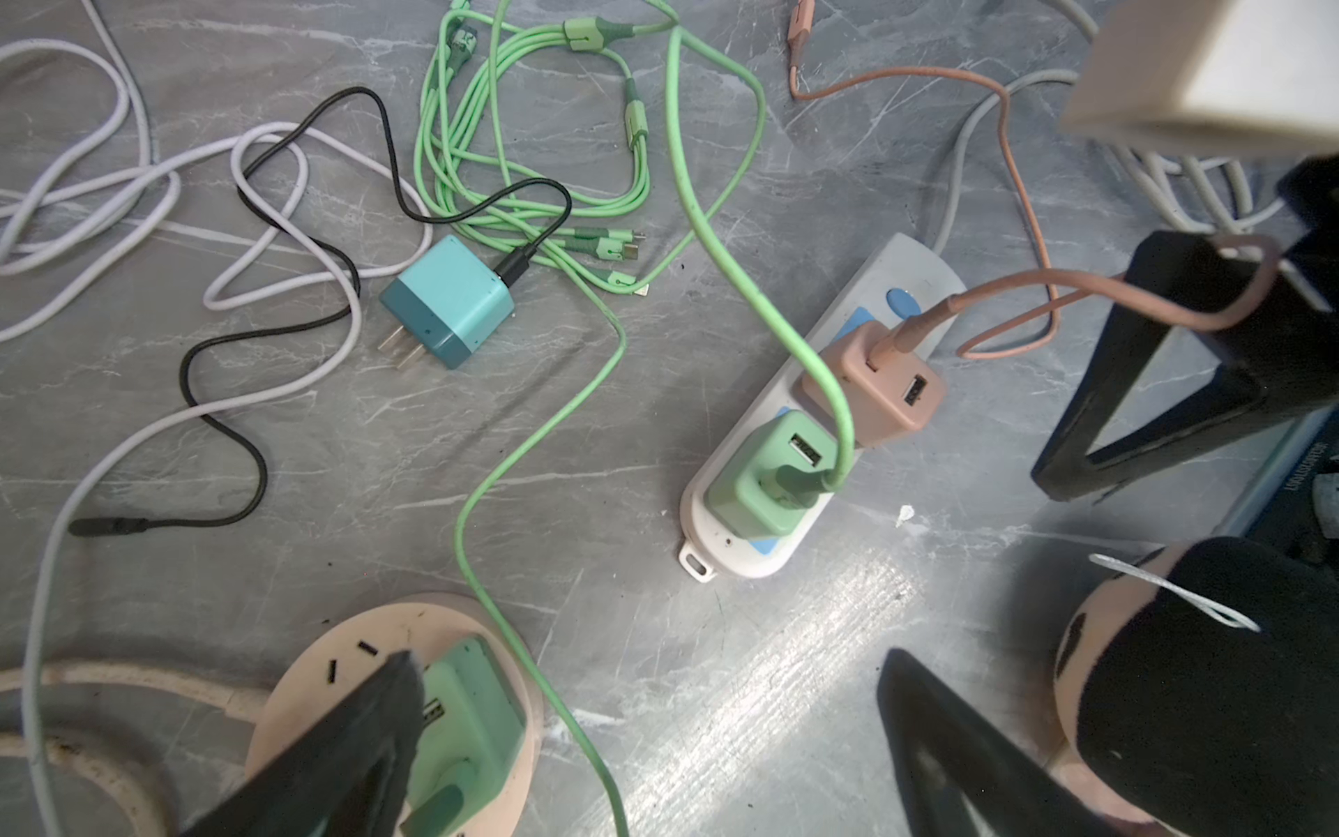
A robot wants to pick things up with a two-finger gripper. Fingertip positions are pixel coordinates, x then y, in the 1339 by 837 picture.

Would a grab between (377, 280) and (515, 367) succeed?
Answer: Yes

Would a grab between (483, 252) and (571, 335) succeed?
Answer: No

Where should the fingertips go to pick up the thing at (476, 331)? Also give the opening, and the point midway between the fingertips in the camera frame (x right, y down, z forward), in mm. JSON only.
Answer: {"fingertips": [[375, 273], [529, 361]], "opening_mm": 87, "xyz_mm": [-100, -43, 234]}

